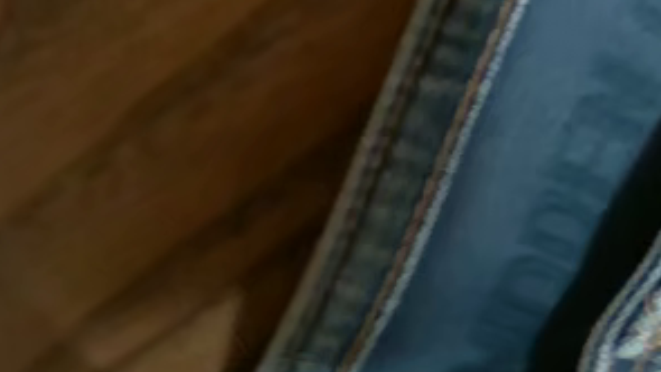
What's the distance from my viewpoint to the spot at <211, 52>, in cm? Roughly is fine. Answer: 8 cm
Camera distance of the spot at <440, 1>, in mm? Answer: 75 mm
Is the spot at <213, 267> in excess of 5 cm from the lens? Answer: Yes
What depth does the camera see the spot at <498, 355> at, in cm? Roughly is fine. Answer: 9 cm
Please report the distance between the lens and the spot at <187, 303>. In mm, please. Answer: 97 mm
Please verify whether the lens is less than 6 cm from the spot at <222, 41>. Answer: No
